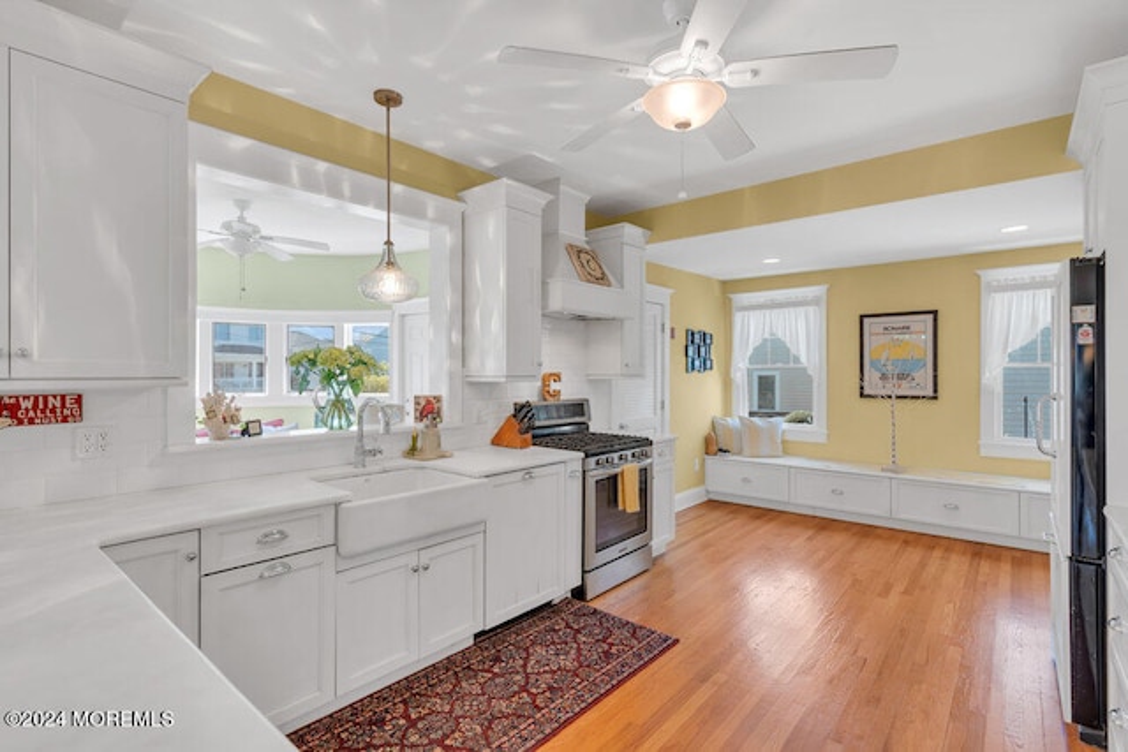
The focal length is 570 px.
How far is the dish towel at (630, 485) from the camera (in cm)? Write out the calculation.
Opposite edges: (628, 464), (629, 513)
Real span ~ 31.3 cm
Span in pixels = sqrt((629 - 628)**2 + (513 - 464)**2) = 49 px
Distance = focal length * real span / span in pixels = 570 * 31.3 / 49 = 364.1 cm
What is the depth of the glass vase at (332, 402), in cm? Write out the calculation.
Opposite edges: (335, 380), (335, 430)
Real span ~ 26.3 cm
Span in pixels = 430 - 380 = 50 px
Distance = focal length * real span / span in pixels = 570 * 26.3 / 50 = 299.8 cm
